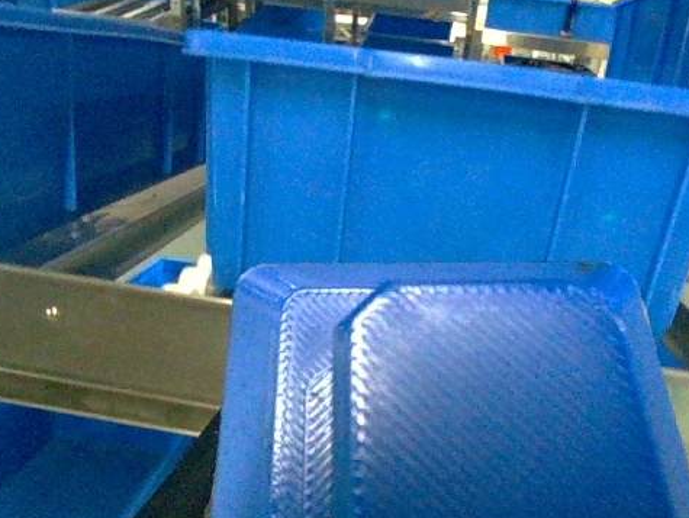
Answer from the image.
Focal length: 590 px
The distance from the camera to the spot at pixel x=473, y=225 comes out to 14 inches.
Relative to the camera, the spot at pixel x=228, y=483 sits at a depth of 3 inches.
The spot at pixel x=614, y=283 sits 3 inches from the camera.
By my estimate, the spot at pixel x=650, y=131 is 13 inches from the camera.
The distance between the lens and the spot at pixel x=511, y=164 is 14 inches.
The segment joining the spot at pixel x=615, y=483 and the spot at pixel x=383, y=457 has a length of 1 inch.
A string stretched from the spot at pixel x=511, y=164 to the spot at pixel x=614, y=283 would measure 12 inches.
